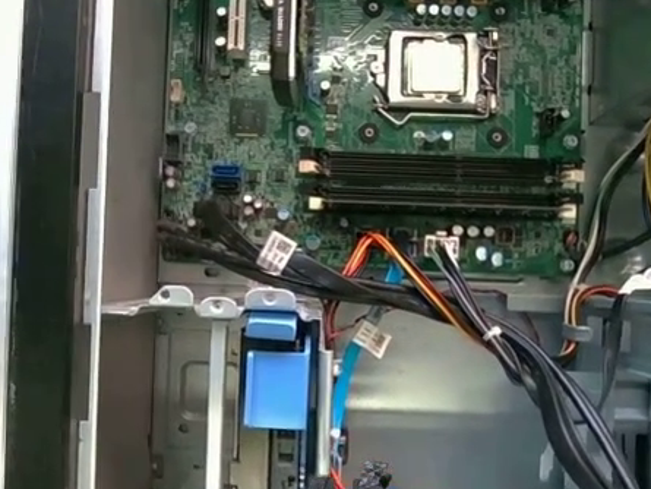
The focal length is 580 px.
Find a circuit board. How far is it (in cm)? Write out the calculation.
Position in the image: (416, 116)
Edge pixels: (168, 90), (581, 97)
Span in the image = √((581 − 168)² + (97 − 90)²) = 413 px
Physical span ≈ 24.2 cm
Distance = focal length × physical span / span in the image = 580 × 24.2 / 413 = 34.0 cm
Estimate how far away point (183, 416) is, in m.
0.350
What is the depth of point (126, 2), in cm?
27.0
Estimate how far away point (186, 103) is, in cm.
33.9
